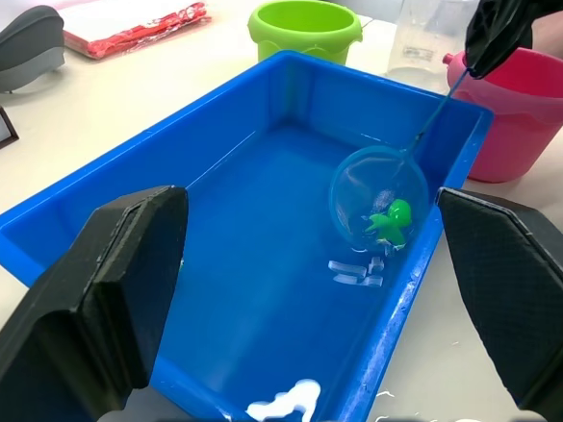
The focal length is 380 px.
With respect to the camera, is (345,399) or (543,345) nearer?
(543,345)

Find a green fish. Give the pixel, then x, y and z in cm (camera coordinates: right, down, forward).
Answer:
[392, 218], at (7.3, 0.5, 24.9)

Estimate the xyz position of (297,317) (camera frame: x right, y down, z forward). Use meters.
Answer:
(0.009, 0.061, 0.215)

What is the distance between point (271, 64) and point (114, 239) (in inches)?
11.42

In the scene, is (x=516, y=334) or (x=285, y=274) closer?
(x=516, y=334)

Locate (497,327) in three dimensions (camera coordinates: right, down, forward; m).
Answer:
(0.042, 0.023, 0.072)

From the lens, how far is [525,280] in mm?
64

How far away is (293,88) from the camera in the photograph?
1.121 feet

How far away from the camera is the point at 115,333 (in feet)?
0.199

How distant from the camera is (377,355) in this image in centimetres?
14.0

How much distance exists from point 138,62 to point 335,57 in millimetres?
291

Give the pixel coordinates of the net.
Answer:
(378, 196)

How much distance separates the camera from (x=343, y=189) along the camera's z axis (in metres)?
0.274

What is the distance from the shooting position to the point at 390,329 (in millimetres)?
148

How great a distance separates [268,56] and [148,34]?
11.18 inches

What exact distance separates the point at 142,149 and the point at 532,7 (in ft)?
0.793

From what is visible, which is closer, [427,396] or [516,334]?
[516,334]

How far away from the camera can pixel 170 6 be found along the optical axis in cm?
56.3

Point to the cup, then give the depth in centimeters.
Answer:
(437,23), 38.5 centimeters

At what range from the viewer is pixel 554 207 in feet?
1.022
